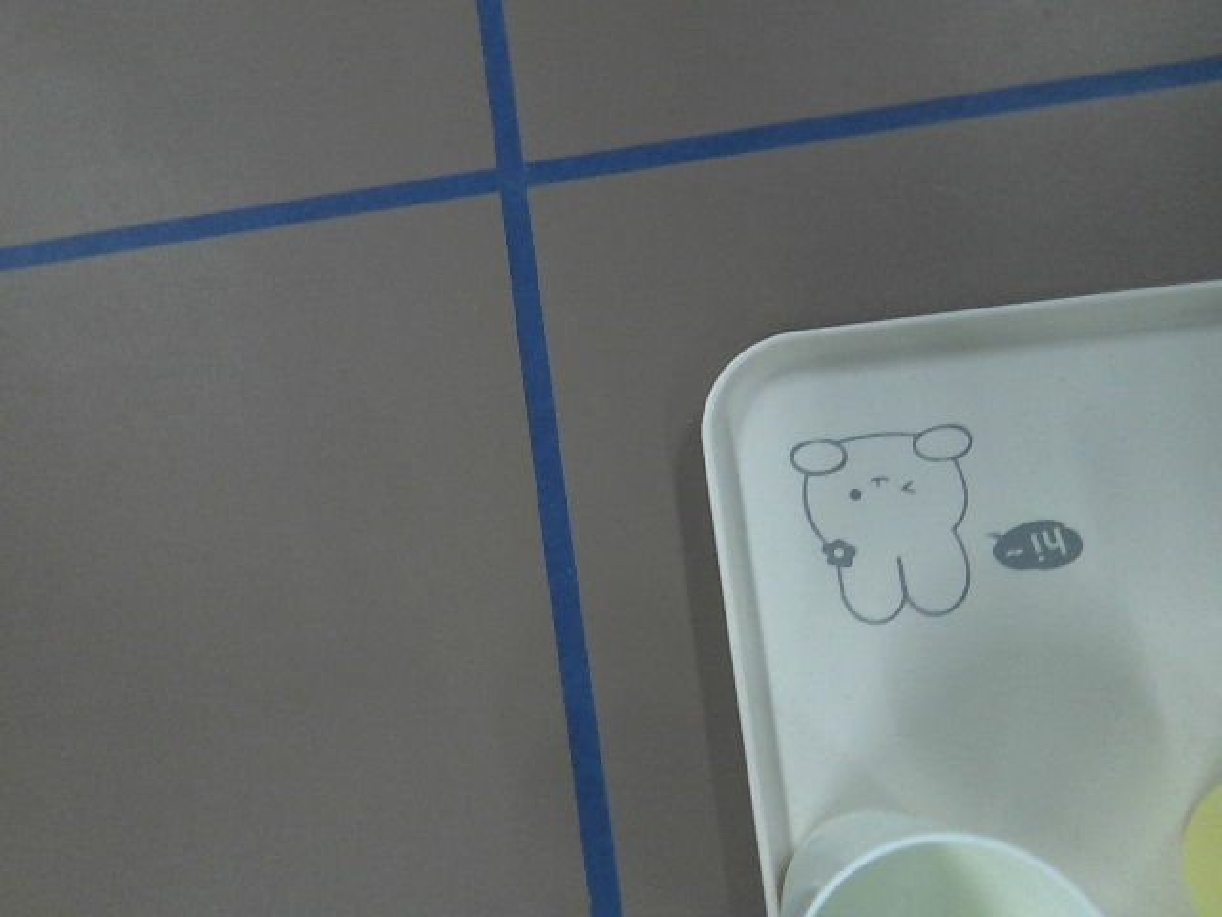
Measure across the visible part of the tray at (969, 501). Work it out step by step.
Physical size ~ 16.5 cm
Opposite edges: (962, 312), (962, 828)
Apparent size = 828 - 312 = 516 px
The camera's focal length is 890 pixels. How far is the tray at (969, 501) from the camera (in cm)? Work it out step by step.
Distance = focal length * physical size / apparent size = 890 * 16.5 / 516 = 28.5 cm
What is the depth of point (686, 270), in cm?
31.6
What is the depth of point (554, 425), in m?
0.309
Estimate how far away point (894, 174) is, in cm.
31.8
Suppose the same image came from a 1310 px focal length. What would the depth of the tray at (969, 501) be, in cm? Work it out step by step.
Distance = focal length * physical size / apparent size = 1310 * 16.5 / 516 = 41.9 cm
